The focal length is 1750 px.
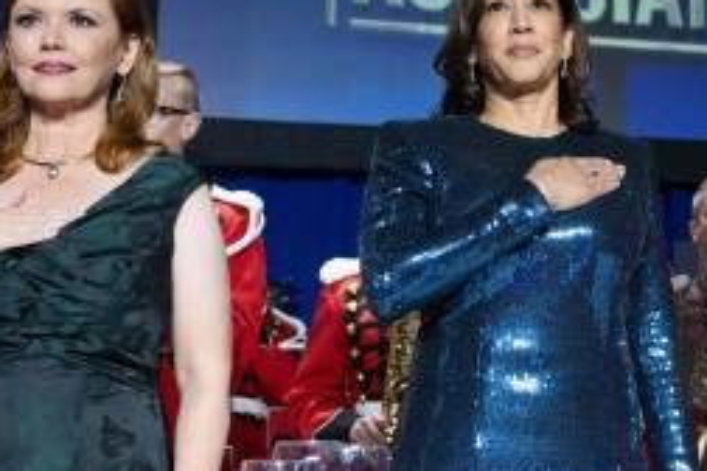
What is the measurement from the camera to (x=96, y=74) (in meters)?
2.07

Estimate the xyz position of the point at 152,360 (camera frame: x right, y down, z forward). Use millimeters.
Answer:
(-228, 142, 2038)

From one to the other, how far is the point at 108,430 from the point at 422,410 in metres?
0.38

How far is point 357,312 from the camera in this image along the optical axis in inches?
162

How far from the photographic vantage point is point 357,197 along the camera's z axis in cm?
547

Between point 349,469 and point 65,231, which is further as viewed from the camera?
point 65,231

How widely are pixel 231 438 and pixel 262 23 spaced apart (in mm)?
1495

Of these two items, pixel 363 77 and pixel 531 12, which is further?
pixel 363 77

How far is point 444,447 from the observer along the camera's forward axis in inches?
81.4

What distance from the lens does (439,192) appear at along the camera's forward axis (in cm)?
213

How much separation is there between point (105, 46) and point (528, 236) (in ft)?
1.78

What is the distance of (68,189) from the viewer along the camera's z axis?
2.06m

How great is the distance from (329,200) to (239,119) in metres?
0.46

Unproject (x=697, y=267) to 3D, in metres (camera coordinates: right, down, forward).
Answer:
(0.92, 0.09, 4.63)

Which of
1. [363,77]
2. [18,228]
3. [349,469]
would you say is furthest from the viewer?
[363,77]

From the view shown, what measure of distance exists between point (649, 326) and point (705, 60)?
11.1 ft

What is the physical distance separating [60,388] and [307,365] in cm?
221

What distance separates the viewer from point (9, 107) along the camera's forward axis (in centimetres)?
212

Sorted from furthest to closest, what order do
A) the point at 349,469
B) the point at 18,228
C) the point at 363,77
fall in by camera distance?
the point at 363,77, the point at 18,228, the point at 349,469

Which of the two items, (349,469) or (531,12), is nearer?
(349,469)

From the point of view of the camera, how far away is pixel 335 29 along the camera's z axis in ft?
17.1

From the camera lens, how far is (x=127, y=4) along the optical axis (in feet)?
6.93

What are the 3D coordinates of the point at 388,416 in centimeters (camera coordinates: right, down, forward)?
(7, 37, 358)
